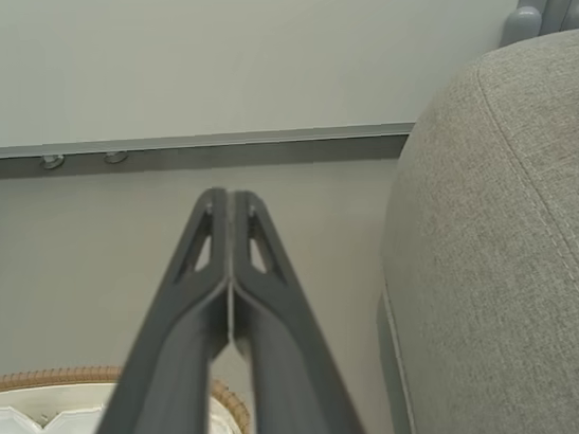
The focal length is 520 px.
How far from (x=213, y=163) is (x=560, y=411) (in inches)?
24.75

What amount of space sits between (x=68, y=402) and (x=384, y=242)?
301 millimetres

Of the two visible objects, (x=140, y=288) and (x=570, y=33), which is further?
(x=140, y=288)

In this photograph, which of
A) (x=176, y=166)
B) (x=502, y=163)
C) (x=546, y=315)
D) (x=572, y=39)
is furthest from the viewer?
(x=176, y=166)

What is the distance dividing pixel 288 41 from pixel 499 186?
395mm

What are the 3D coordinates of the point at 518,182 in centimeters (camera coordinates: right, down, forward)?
(12.1, -1.9, 29.6)

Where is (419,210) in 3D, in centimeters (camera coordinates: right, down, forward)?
(8.8, -0.5, 37.3)

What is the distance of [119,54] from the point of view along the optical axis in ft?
2.040

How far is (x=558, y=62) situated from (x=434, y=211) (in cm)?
12.0

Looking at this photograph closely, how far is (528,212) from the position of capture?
0.283 metres

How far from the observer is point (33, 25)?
22.99 inches

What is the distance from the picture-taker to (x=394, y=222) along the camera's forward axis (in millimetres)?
443

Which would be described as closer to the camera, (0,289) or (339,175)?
(0,289)

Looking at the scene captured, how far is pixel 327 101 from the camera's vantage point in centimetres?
69.3

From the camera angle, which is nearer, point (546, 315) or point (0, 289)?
point (546, 315)

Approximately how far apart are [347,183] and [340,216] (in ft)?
0.215

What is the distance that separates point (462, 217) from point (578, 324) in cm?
9.5

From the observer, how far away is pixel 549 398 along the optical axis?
240 millimetres

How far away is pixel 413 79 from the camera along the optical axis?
26.66 inches

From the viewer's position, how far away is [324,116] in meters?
0.712

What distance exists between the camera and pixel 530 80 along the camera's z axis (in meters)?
0.337

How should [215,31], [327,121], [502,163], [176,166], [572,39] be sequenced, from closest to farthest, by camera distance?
[502,163] → [572,39] → [215,31] → [327,121] → [176,166]

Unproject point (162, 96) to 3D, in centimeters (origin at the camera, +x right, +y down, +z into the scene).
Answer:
(-17.0, -16.1, 67.2)
